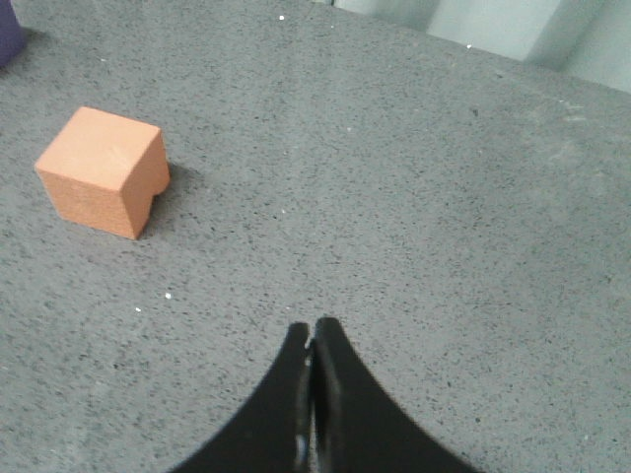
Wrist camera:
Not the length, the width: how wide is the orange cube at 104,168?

About 88 mm across.

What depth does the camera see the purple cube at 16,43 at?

Depth: 448 mm.

